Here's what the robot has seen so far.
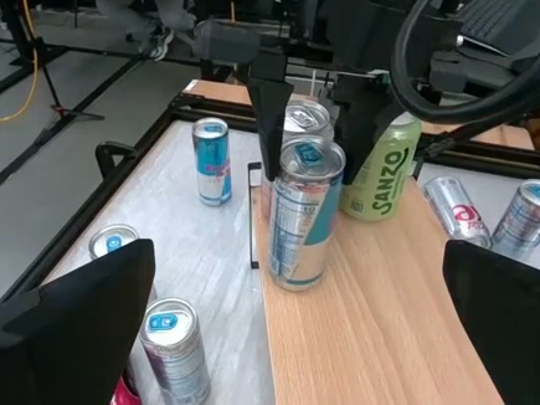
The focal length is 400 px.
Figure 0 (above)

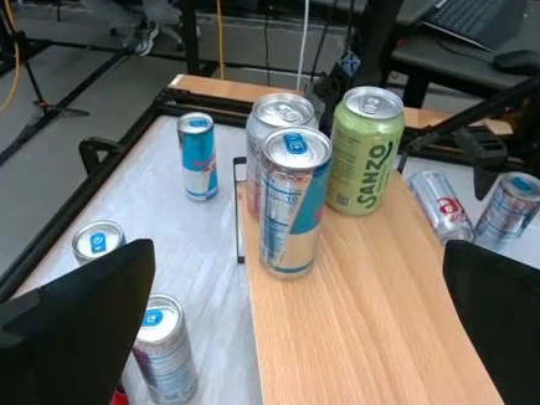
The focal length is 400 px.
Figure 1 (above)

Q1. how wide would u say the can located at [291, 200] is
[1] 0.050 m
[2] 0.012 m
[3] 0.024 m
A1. 1

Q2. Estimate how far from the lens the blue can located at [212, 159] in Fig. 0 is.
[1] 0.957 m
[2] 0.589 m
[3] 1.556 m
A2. 2

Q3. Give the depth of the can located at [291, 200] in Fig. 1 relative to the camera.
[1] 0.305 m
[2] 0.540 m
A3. 1

